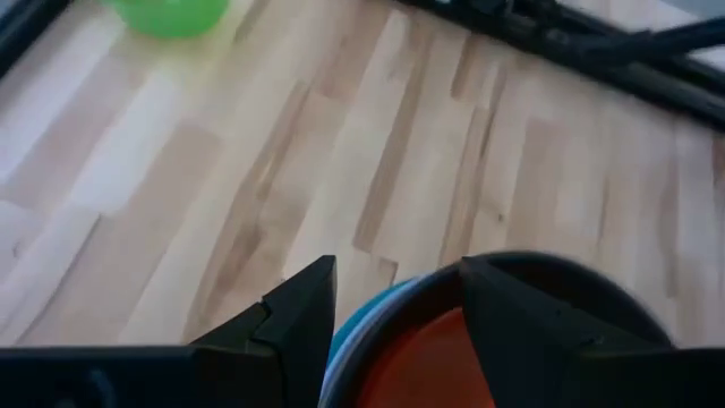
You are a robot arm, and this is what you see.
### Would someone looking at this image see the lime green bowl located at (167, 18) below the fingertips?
no

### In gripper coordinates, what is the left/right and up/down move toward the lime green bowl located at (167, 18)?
7.4 in left, then 4.1 in up

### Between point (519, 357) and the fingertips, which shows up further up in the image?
the fingertips

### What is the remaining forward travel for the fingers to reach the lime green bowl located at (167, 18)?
10.4 in

